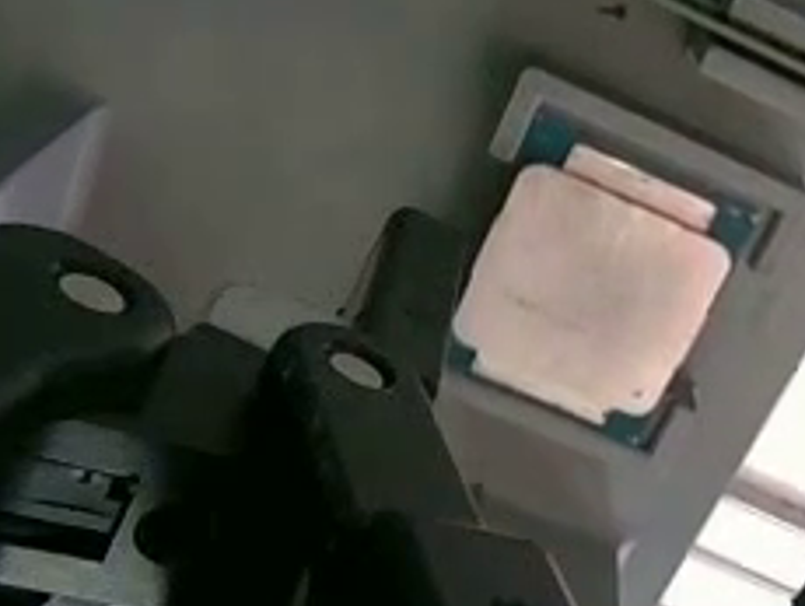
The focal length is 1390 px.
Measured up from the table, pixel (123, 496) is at 16.7 centimeters.
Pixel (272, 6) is 0.0 centimeters above the table.
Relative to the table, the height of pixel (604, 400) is 1.9 centimeters.
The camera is 25.9 centimeters above the table.
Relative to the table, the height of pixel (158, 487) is 16.6 centimeters.
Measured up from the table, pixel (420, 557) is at 18.3 centimeters.
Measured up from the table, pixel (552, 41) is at 0.0 centimeters.
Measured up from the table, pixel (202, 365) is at 15.3 centimeters.
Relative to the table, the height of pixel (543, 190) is 1.8 centimeters.
